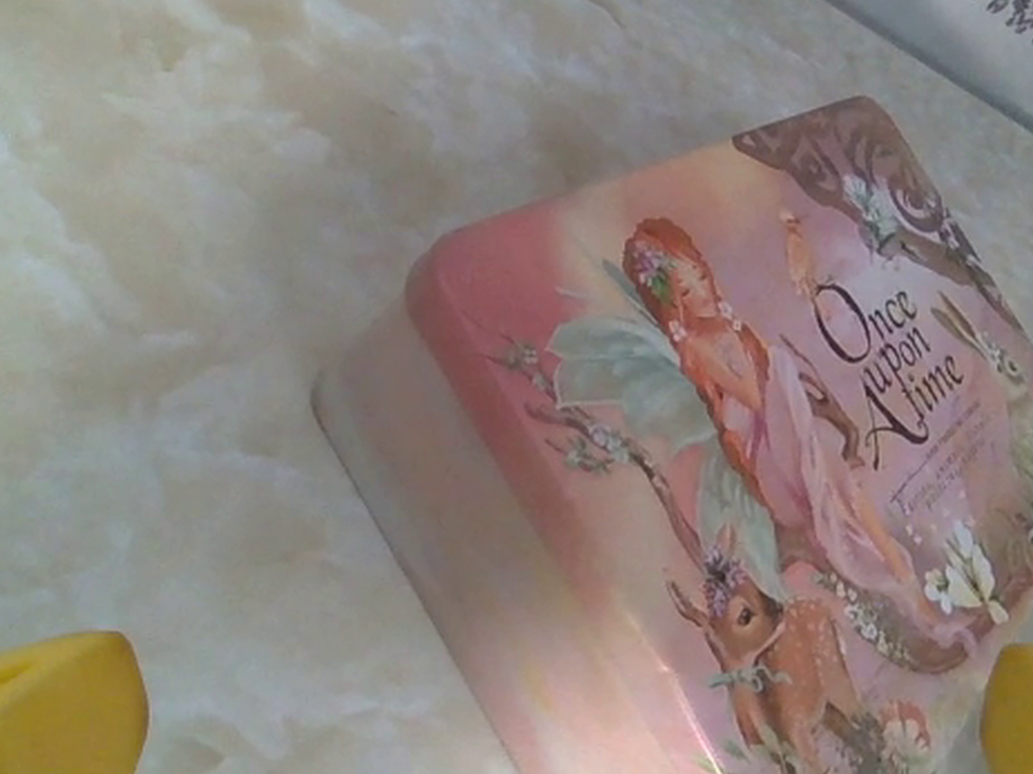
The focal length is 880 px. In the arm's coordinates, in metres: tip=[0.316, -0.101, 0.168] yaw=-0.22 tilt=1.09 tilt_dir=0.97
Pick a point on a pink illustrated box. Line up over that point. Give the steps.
Pink illustrated box: at (721, 467)
Spot straight below the gripper: (179, 772)
Gap right in the picture ≈ 0.094 m
Gap up in the picture ≈ 0.070 m
Picture right, in the arm's axes = (cos(yaw), sin(yaw)) = (cos(-0.22), sin(-0.22)) = (0.976, -0.218)
Picture up, in the arm's axes = (-sin(yaw), cos(yaw)) = (0.218, 0.976)
Move = gap right × picture right + gap up × picture up = 0.094 × (0.976, -0.218) + 0.070 × (0.218, 0.976) = (0.107, 0.048) m
Goal = tip + move = (0.316, -0.101) + (0.107, 0.048) = (0.423, -0.053) m
Length of the move = √(0.107² + 0.048²) = 0.117 m
Lined up to begin with (within 0.02 m)? 0.117 ≥ 0.02, so no
